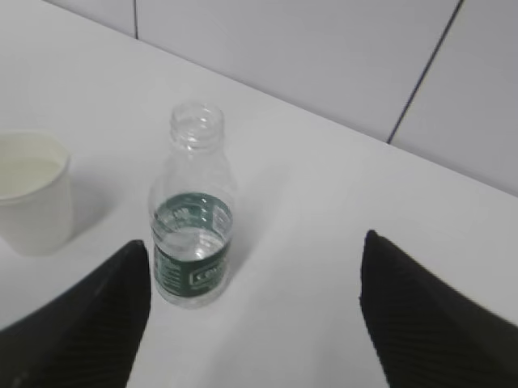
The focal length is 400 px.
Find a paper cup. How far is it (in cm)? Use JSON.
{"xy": [31, 193], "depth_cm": 28.2}
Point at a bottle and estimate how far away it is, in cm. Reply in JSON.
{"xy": [193, 221], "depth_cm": 25.7}
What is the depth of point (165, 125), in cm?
48.2
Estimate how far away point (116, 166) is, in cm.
42.4
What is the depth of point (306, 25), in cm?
47.9
